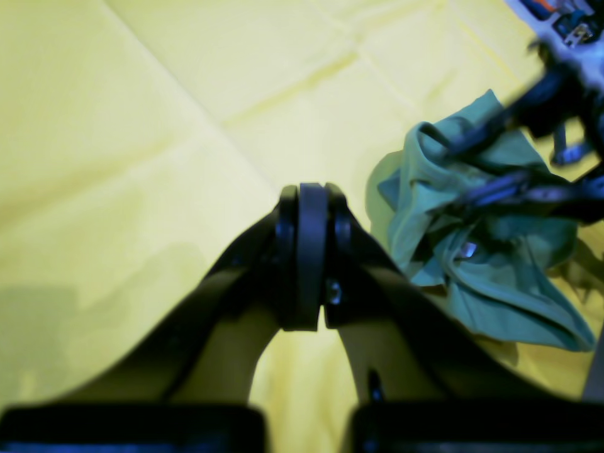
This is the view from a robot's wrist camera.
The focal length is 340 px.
Depth estimate for the spot at [377, 40], please. Use centimeters. -> 39.5 centimeters
Tell me how far into the scene the spot at [206, 37] sits, measured from the camera. Use centimeters. -> 30.9 centimeters
In this image, which is closer: the spot at [448, 104] or the spot at [61, 52]? -> the spot at [61, 52]
Depth to the spot at [334, 399], please. Use centimeters. -> 22.4 centimeters
Depth of the spot at [408, 46] from the viewer (centimeters)? -> 41.2 centimeters
For this image, determine the depth of the spot at [55, 77]. Use centimeters. -> 24.9 centimeters
